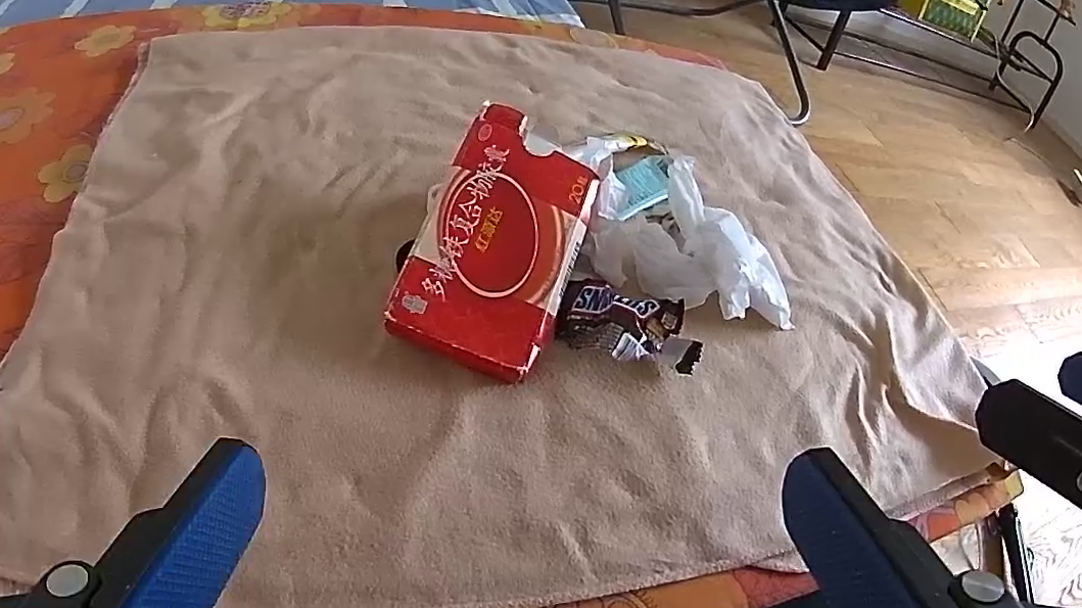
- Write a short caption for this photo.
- Empty packaging on a beige cloth
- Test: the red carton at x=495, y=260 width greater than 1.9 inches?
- Yes
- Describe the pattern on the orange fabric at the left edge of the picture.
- The orange fabric has a print of yellow flowers.
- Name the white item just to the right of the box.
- A crumpled plastic bag
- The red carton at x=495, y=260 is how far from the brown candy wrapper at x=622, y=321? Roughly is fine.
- The brown candy wrapper at x=622, y=321 and the red carton at x=495, y=260 are 3 inches apart.
